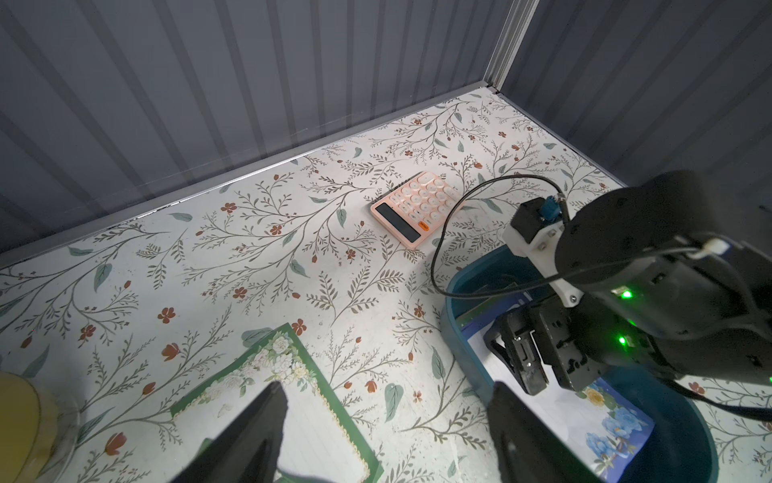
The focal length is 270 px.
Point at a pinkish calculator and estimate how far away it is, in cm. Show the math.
Pixel: (411, 210)
Endpoints: (398, 186), (439, 227)
Size in pixels = sqrt((439 - 398)**2 + (227 - 186)**2) = 58 px
Real size ~ 8.8 cm
Distance = focal length * real size / size in pixels = 270 * 8.8 / 58 = 41.0 cm
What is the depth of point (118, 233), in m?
0.335
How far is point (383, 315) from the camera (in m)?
0.323
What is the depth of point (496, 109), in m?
0.593
